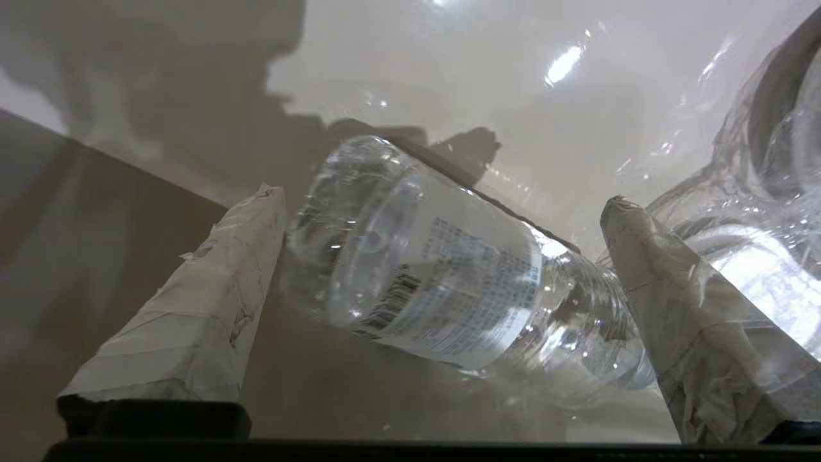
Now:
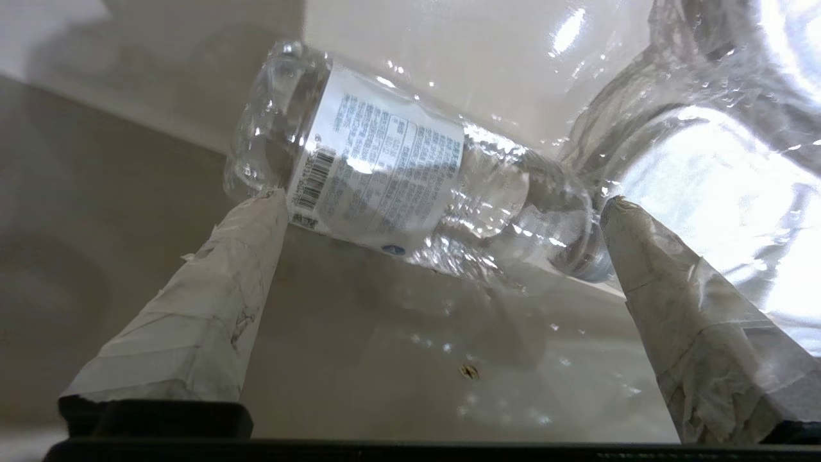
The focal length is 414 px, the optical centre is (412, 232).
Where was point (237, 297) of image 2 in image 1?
on the gripper
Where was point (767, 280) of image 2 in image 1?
hidden
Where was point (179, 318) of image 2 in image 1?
on the gripper
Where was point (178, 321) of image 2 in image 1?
on the gripper
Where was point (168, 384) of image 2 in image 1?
on the gripper
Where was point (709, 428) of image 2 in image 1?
on the gripper
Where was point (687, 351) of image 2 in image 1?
on the gripper
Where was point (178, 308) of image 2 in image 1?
on the gripper
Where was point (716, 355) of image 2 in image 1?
on the gripper
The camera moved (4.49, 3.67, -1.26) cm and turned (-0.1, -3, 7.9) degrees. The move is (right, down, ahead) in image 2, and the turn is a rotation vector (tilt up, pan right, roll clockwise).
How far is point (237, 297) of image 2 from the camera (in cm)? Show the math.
In image 1: it moves with the camera, so can't triangulate
Estimated depth ~ 8.4 cm
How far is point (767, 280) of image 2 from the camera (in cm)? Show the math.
In image 1: hidden, so can't triangulate
Estimated depth ~ 23.8 cm
